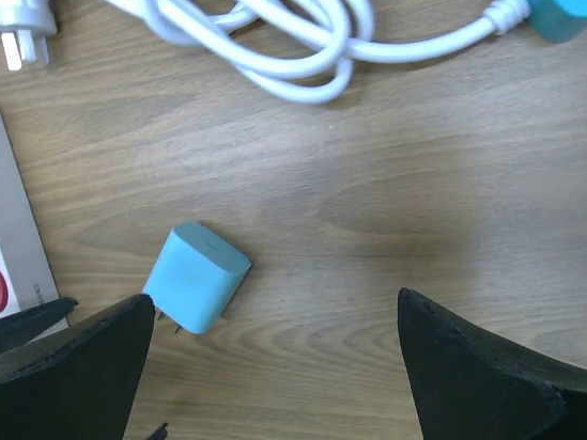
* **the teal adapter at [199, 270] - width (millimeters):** 43
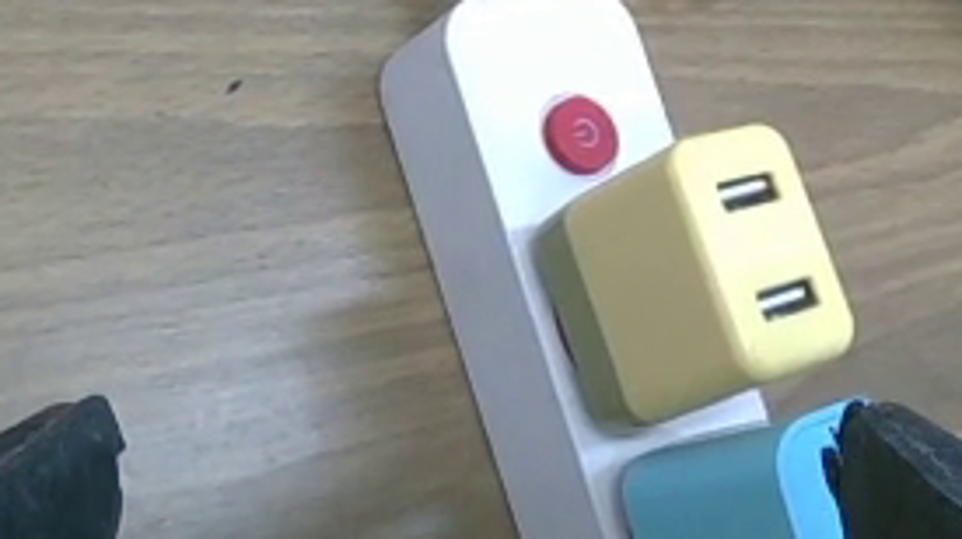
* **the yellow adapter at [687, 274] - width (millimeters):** 48
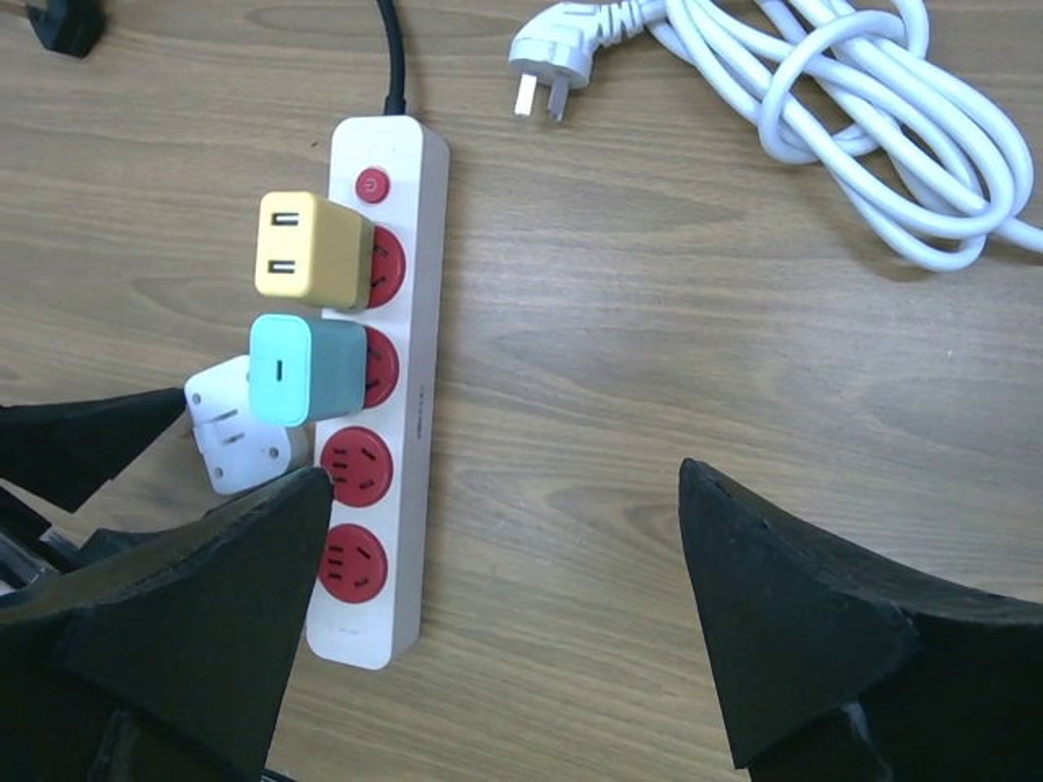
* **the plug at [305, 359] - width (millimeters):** 46
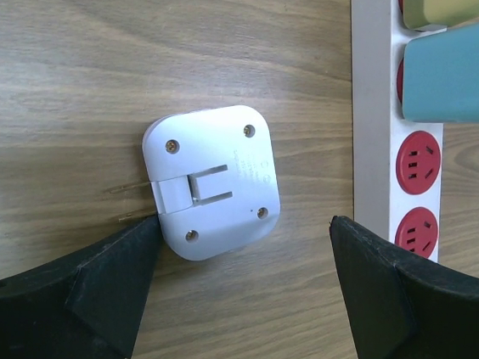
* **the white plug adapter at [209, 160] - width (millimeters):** 56
